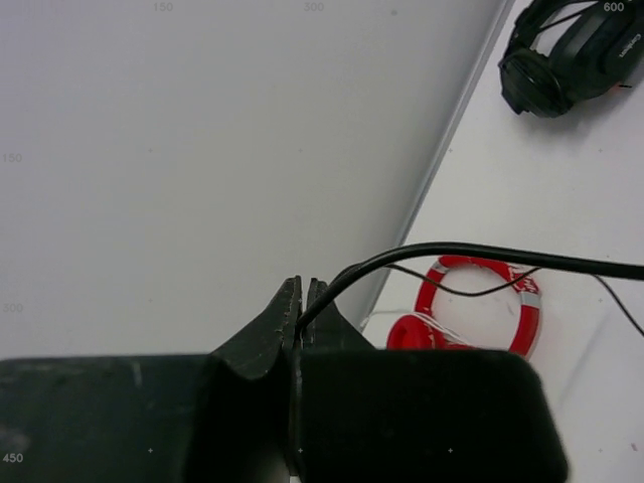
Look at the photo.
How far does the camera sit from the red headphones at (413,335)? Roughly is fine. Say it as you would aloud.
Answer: forty-nine centimetres
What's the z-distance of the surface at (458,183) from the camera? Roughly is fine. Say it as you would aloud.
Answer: fifty-six centimetres
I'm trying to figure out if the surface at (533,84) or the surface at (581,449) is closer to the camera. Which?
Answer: the surface at (581,449)
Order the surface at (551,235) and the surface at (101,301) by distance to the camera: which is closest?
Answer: the surface at (551,235)
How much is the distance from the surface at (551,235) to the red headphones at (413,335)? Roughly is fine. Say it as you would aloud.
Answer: nineteen centimetres
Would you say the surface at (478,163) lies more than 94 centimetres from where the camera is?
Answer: no
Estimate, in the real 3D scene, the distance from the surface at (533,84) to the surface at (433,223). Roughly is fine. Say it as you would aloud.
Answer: twenty-three centimetres
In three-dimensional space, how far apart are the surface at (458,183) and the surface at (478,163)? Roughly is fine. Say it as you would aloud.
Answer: four centimetres
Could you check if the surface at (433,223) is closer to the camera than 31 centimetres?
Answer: no
